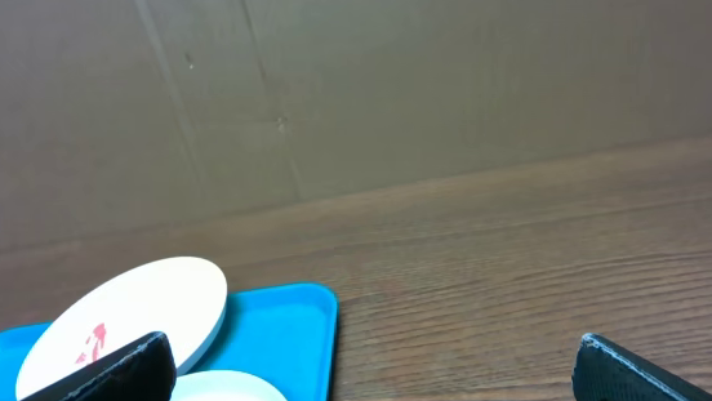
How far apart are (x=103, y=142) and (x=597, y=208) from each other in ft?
2.267

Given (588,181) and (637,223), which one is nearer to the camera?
(637,223)

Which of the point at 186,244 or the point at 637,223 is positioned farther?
the point at 186,244

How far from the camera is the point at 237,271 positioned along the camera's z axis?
50.9 cm

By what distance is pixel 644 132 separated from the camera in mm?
568

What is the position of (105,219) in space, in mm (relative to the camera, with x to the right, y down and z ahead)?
(-419, 32, 712)

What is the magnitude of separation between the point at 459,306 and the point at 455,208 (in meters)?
0.182

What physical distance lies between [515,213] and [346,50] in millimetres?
303

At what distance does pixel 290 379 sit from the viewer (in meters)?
0.333

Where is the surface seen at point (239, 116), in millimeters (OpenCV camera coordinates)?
(-169, -122, 614)

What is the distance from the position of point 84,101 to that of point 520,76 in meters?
0.624

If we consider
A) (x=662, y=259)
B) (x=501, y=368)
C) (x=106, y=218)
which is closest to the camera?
(x=501, y=368)

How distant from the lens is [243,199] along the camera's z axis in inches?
26.46

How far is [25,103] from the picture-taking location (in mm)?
636

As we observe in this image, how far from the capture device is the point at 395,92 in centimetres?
57.8

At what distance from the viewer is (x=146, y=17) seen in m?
0.566

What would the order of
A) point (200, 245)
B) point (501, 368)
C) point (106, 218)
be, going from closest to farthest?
point (501, 368), point (200, 245), point (106, 218)

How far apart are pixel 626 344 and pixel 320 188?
1.492ft

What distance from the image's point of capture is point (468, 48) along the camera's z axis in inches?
21.39

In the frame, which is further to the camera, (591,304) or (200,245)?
(200,245)

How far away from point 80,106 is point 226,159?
0.734ft

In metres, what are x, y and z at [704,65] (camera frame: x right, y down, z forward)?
(0.454, -0.176, 0.523)

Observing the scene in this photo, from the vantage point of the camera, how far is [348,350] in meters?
0.352
